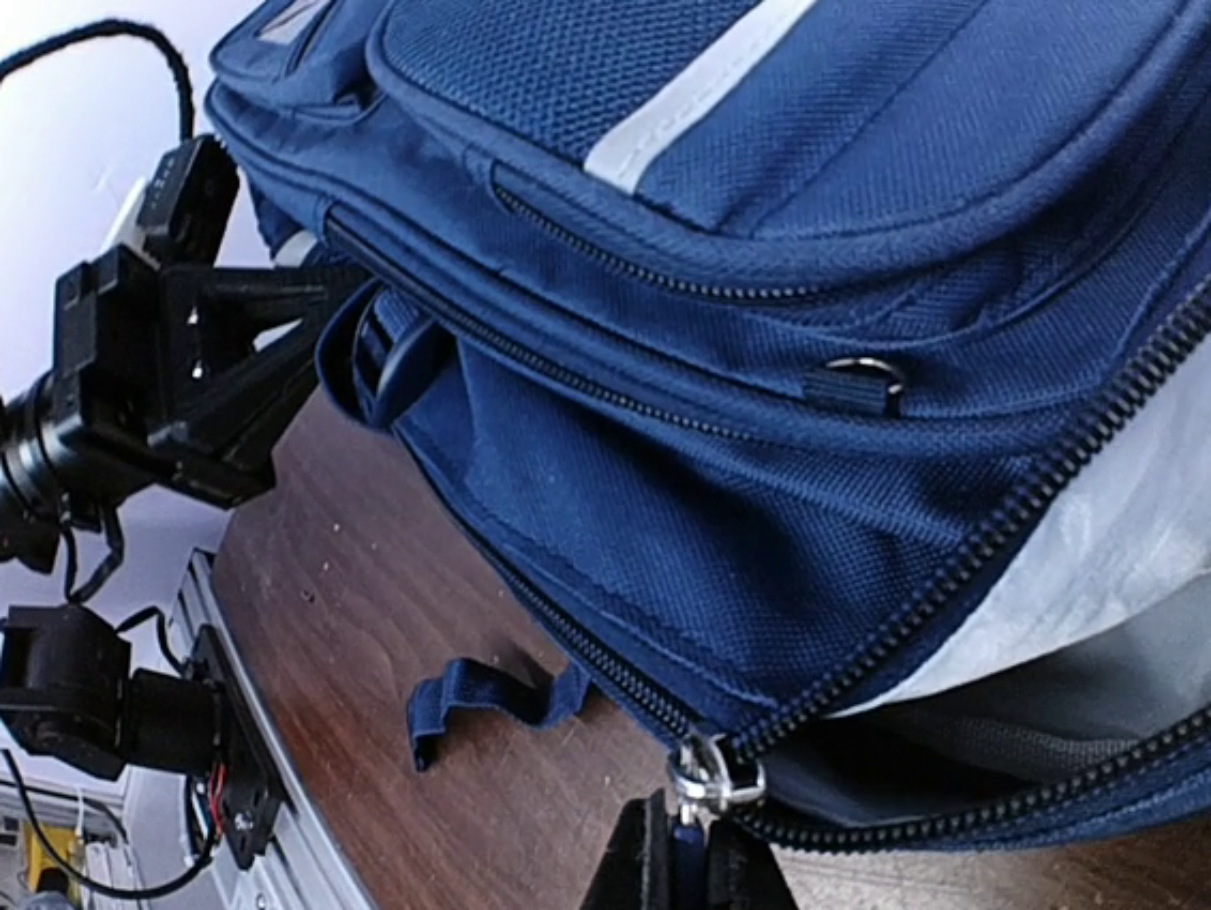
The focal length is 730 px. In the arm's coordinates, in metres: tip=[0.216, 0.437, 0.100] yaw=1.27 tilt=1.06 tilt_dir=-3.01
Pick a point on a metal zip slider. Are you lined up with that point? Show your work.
Metal zip slider: pixel (715, 774)
Where the gripper would land if lowered straight down: (907, 806)
Error right in the image ≈ 0.013 m, ignoring height (the point only appears left of the landing spot because of the viewpoint)
Error up in the image ≈ 0.007 m
Image right, in the arm's axes = (cos(yaw), sin(yaw)) = (cos(1.27), sin(1.27)) = (0.296, 0.955)
Image up, in the arm's axes = (-sin(yaw), cos(yaw)) = (-0.955, 0.296)
Move = error right * image right + error up * image up = 0.013 * (0.296, 0.955) + 0.007 * (-0.955, 0.296) = (-0.003, 0.014) m
Target = tip + move = (0.216, 0.437) + (-0.003, 0.014) = (0.213, 0.451) m
Distance to move = sqrt((-0.003)^2 + 0.014^2) = 0.014 m
Lined up (within 0.02 m)? 0.014 < 0.02, so yes
